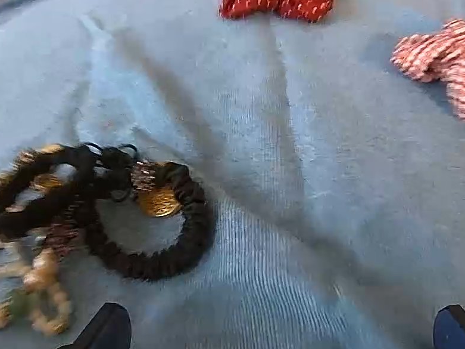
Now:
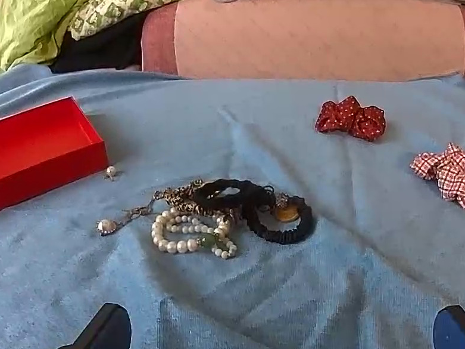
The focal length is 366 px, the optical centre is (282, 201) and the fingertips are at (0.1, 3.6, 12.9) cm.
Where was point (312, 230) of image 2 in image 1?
[210, 241]
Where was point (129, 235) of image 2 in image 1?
out of view
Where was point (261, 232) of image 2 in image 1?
[111, 258]
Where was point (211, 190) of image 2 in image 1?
[12, 192]
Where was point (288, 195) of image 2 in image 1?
[158, 161]
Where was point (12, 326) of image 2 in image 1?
out of view
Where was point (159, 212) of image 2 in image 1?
out of view
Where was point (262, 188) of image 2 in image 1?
[113, 155]
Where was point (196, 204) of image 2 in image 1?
out of view
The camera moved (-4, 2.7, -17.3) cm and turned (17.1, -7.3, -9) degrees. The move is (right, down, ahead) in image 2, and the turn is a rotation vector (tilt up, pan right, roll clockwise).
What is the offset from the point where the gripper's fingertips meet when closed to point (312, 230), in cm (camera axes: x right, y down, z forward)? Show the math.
Same point in image 1: (210, 241)
Lens distortion: small
Corrected for the turn = (210, 241) rotated by (-17.1, 7.3, 9) degrees = (239, 347)
Parallax in y = 347 - 230 = 117 px
Pixels from centre = 347 - 201 = 146 px
Depth = (focal length · move down - pixels from centre · move ahead) / parallax = (366 · 2.7 - 146 · (-17.3)) / 117 = (988.2 - (-2525.8)) / 117 = 3514 / 117 = 30.0 cm
Right of the camera = (x - centre x) · depth / focal length = (312 - 282) · 30.0 / 366 = 2.5 cm
Down from the camera = (y - centre y) · depth / focal length = (230 - 201) · 30.0 / 366 = 2.4 cm
From the fingertips = (right, down, depth) - fingertips = (2.5, 2.4, 30.0) - (0.1, 3.6, 12.9) = (2.4, -1.2, 17.1) cm
Between the fingers? no
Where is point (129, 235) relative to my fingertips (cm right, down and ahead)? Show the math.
Same point in image 1: out of view, so can't triangulate
Estimated depth ≈ 29.6 cm
Right of the camera ≈ -13.2 cm
Down from the camera ≈ 2.9 cm
From the fingertips = (right, down, depth) - fingertips = (-13.2, 2.9, 29.6) - (0.1, 3.6, 12.9) = (-13.3, -0.7, 16.7) cm
Between the fingers? no
